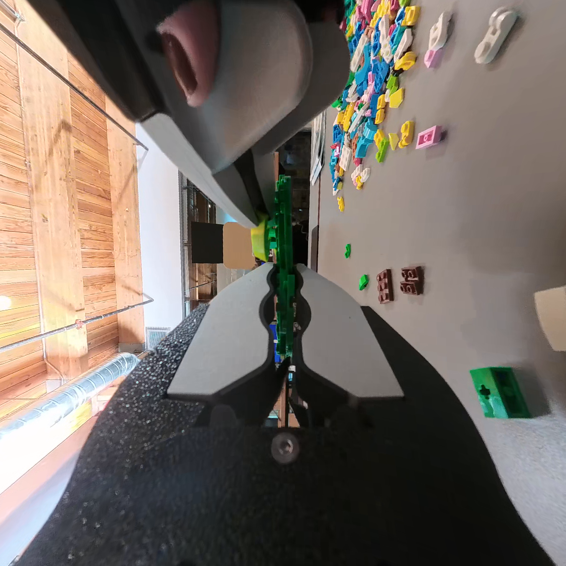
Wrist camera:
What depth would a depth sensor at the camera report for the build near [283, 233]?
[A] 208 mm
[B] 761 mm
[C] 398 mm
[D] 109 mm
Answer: [D] 109 mm
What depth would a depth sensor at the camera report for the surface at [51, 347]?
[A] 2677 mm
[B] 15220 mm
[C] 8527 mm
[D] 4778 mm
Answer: [A] 2677 mm
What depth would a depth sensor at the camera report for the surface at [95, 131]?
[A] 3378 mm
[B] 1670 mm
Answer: [A] 3378 mm
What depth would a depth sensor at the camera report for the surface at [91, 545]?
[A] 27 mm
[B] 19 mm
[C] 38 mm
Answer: [C] 38 mm
